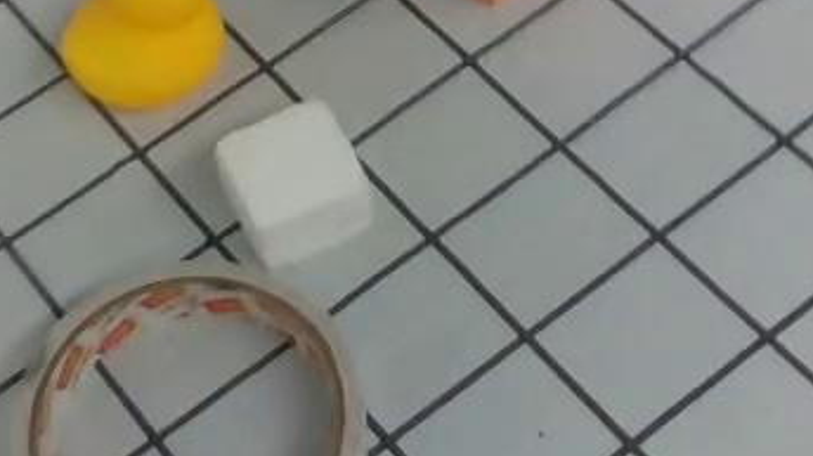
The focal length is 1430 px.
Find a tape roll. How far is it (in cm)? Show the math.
Pixel: (116, 315)
Endpoints: (20, 437), (362, 437)
Size in the image = 362 - 20 = 342 px
Actual size ≈ 8.9 cm
Distance = focal length × actual size / size in the image = 1430 × 8.9 / 342 = 37.2 cm
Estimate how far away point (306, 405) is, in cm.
38.7
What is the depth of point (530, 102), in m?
0.432
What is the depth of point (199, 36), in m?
0.435
